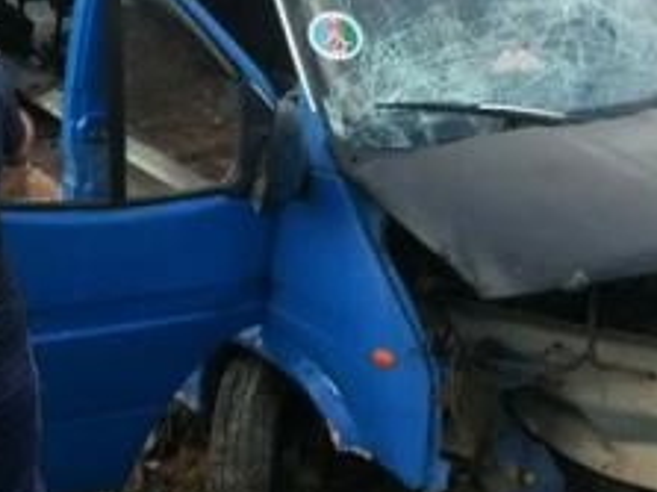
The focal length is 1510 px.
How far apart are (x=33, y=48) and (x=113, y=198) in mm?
1828

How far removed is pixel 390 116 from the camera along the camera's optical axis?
3.77 meters

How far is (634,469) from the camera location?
3.63m

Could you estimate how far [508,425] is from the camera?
12.3 feet

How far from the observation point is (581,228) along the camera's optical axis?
3.37 metres

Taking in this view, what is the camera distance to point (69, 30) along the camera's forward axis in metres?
4.61

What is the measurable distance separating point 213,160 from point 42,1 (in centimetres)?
129

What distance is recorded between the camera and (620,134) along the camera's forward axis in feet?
12.4

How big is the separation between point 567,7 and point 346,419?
132 cm

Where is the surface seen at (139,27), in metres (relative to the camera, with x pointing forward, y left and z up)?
(4.04, 0.50, 0.59)

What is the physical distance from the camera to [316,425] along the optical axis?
159 inches

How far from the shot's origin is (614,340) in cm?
374

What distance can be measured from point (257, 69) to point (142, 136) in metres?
0.52

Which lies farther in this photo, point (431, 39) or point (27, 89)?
point (27, 89)

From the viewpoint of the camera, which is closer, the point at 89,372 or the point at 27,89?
the point at 89,372

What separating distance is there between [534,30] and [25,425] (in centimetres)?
181

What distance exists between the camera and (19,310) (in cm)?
301

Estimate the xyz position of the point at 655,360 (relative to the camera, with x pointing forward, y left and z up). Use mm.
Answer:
(3717, -756, -265)

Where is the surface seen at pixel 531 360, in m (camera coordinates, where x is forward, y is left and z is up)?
(3.70, -0.47, -0.27)

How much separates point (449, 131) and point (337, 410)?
2.48ft

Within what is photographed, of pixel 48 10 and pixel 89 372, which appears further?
pixel 48 10
